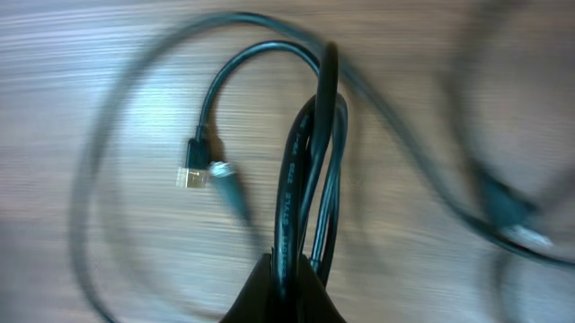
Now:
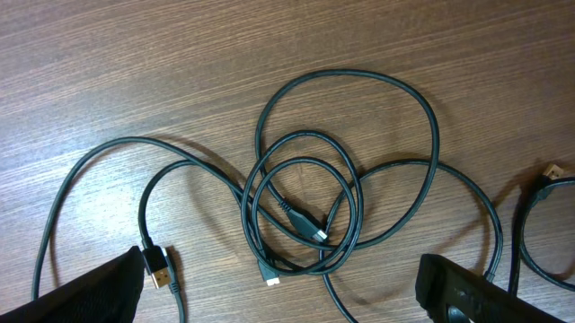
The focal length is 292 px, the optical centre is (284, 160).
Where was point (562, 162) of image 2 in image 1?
out of view
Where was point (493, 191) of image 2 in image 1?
out of view
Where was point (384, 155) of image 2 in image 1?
out of view
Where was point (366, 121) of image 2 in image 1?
out of view
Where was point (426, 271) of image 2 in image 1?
on the gripper
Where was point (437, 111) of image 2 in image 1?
out of view
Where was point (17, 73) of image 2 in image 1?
out of view
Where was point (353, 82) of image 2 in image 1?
out of view
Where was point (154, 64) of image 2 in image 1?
out of view
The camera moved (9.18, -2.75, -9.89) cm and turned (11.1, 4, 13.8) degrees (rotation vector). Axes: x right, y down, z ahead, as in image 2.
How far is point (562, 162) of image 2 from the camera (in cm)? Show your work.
Match in image 1: out of view, so can't triangulate
Estimated depth ≈ 26.0 cm
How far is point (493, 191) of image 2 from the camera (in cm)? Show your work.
Match in image 1: out of view, so can't triangulate
Estimated depth ≈ 26.4 cm
